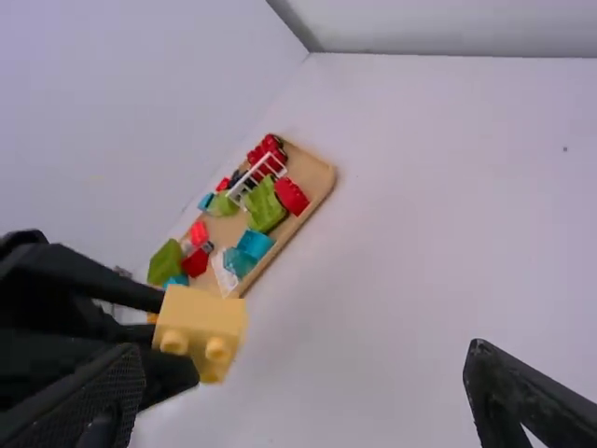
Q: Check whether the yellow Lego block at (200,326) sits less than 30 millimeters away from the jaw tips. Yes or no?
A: no
